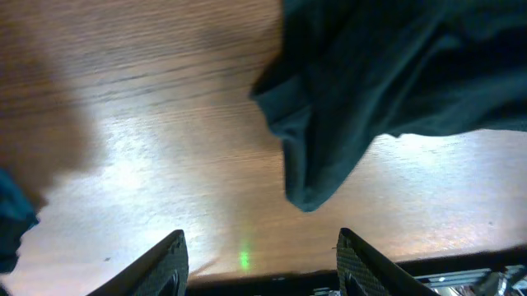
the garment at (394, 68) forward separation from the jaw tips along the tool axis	97mm
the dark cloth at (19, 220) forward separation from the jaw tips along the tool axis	97mm
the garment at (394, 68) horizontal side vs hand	right
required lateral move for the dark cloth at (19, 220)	left
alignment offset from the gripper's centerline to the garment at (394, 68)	80mm right; 45mm up
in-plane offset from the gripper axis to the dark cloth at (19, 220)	200mm left; 76mm down
